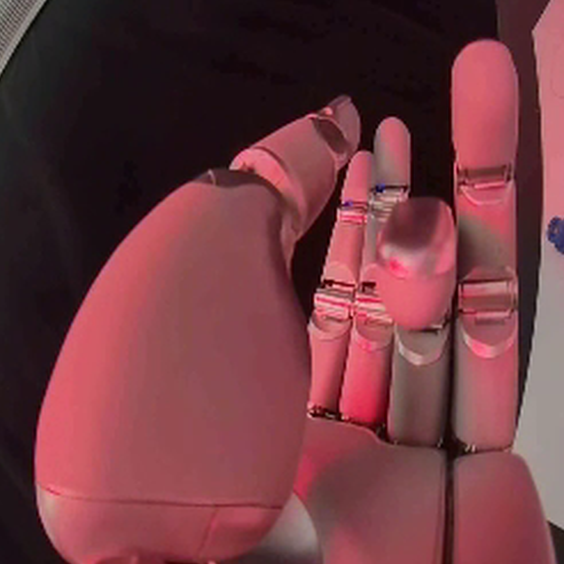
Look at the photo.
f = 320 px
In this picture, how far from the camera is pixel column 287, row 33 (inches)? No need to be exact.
25 in

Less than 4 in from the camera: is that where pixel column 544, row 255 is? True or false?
false

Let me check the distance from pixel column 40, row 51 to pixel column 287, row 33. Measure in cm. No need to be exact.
94 cm

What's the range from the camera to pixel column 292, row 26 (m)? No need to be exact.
0.63 m

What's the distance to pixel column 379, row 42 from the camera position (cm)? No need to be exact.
59 cm

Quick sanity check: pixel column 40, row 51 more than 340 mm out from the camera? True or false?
true

